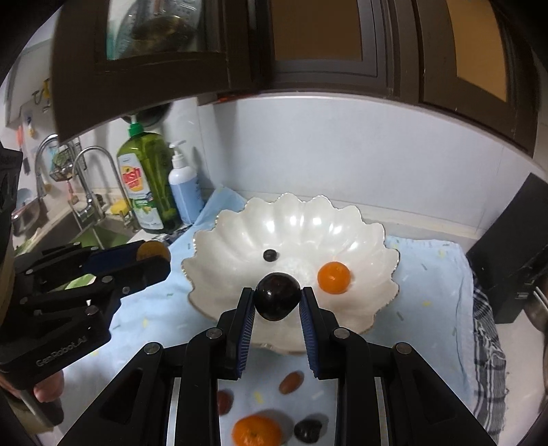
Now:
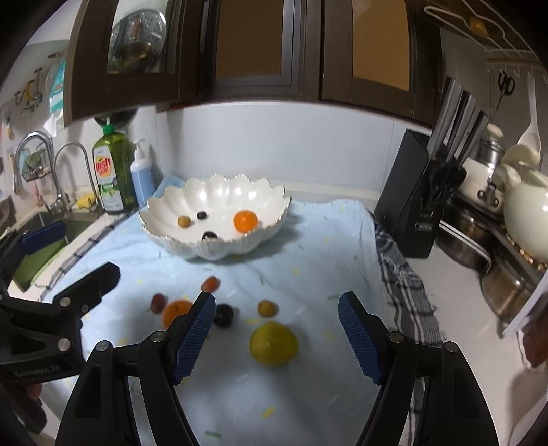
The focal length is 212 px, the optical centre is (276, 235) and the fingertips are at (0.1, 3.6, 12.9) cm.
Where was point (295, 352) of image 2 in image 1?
out of view
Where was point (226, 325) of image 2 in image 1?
[312, 442]
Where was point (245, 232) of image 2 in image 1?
[332, 293]
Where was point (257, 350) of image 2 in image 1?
out of view
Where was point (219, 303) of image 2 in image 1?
[304, 416]
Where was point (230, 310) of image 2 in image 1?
[317, 425]
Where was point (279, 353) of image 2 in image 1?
out of view
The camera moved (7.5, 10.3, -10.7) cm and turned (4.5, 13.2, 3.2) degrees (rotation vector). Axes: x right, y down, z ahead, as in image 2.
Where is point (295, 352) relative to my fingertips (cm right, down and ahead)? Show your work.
In image 1: out of view, so can't triangulate
Estimated depth ≈ 18.1 cm
Right of the camera ≈ 1.8 cm
Down from the camera ≈ 11.2 cm
From the fingertips = (right, down, depth) − fingertips = (1.8, 11.2, 18.1) − (0.1, 3.6, 12.9) = (1.7, 7.6, 5.2) cm
Between the fingers? no
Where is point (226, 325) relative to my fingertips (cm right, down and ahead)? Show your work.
In image 1: (312, 442)
Lens distortion: too large to triangulate
Estimated depth ≈ 22.4 cm
Right of the camera ≈ -5.9 cm
Down from the camera ≈ 10.4 cm
From the fingertips = (right, down, depth) − fingertips = (-5.9, 10.4, 22.4) − (0.1, 3.6, 12.9) = (-6.0, 6.8, 9.5) cm
Between the fingers? no
